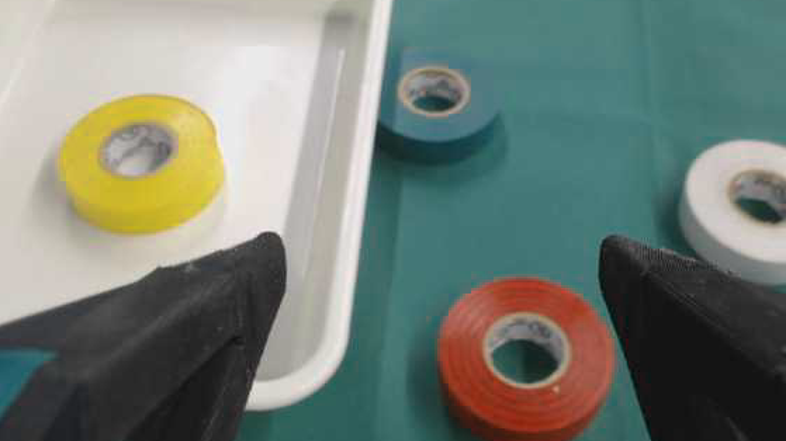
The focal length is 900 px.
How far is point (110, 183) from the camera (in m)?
0.415
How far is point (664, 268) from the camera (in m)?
0.135
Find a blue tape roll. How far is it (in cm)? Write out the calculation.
Pixel: (443, 114)
Edge pixels: (396, 95), (493, 127)
Size in pixels = sqrt((493 - 396)^2 + (127 - 95)^2) = 102 px
Physical size ≈ 5.3 cm
Distance from the camera = focal length * physical size / size in pixels = 900 * 5.3 / 102 = 46.8 cm
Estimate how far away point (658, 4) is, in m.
0.547
